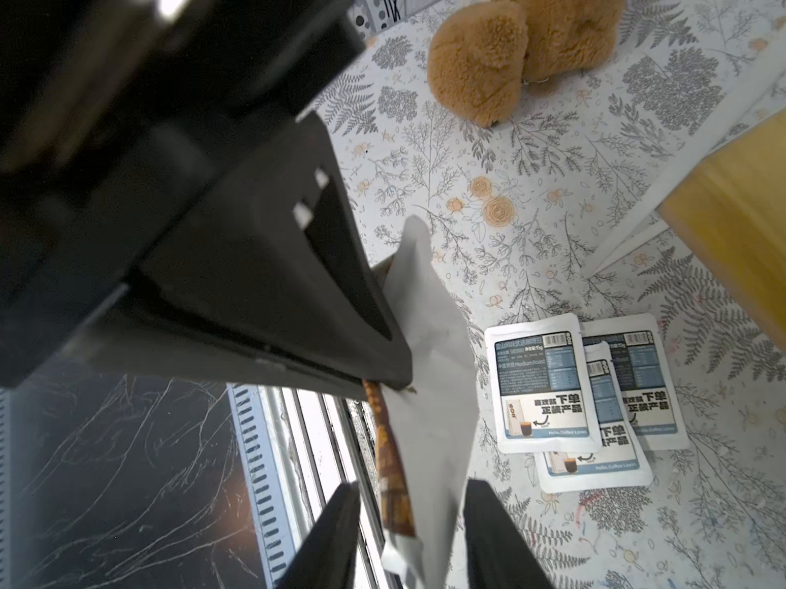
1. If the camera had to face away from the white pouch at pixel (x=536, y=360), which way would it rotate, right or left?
Left.
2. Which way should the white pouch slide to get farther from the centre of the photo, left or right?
Right.
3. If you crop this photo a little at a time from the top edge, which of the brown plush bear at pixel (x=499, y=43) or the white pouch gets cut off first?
The brown plush bear.
